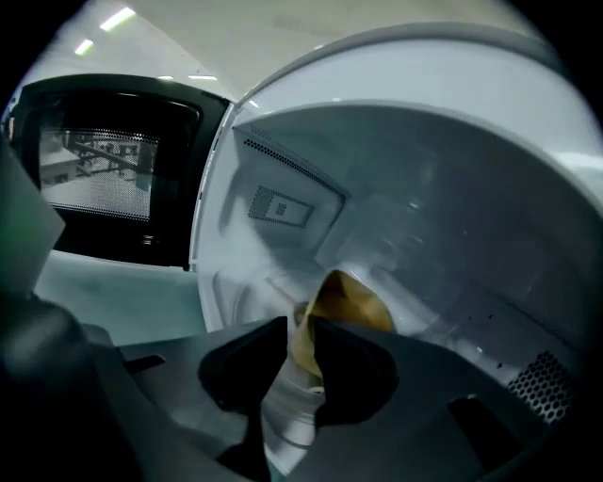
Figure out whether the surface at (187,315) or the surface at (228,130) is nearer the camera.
surface at (228,130)
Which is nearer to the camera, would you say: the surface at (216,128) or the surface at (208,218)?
surface at (216,128)
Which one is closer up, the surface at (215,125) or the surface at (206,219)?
surface at (215,125)
